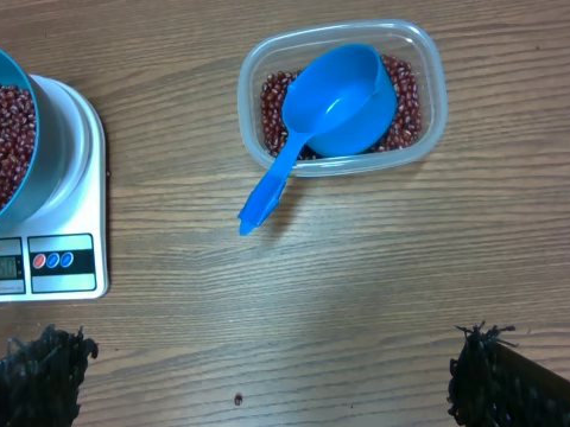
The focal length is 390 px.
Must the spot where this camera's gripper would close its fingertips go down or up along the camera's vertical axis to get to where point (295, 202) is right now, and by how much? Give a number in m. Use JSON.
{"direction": "up", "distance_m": 0.045}

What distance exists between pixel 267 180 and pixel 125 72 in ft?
0.733

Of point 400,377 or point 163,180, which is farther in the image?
point 163,180

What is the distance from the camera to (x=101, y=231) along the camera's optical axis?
0.363 meters

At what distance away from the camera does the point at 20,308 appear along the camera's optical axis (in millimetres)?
379

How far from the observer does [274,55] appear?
321 millimetres

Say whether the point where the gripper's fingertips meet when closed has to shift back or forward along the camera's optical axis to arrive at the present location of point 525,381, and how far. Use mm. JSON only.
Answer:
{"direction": "back", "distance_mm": 22}

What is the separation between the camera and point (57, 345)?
0.082 m

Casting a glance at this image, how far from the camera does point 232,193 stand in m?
0.373

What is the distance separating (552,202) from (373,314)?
0.189 meters

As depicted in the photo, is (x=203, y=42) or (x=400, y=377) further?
(x=203, y=42)

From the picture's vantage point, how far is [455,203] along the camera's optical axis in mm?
354

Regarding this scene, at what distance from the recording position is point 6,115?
0.342 meters

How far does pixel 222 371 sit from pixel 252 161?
200mm

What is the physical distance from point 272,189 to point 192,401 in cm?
22.0

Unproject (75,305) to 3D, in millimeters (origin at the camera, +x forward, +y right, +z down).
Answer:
(375, -208, 91)

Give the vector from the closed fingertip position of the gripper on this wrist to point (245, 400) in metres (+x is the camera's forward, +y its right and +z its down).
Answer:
(0.258, -0.034, 0.138)

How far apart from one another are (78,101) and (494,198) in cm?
40.4

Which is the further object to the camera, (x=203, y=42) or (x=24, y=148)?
(x=203, y=42)

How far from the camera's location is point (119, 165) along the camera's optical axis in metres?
0.386

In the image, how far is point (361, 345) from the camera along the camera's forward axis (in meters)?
0.348

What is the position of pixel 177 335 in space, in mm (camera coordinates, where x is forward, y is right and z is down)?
(363, -102, 116)

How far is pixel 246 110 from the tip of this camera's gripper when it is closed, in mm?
244

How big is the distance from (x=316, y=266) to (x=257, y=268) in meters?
0.056

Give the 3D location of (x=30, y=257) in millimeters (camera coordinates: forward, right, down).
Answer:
(364, -247, 43)
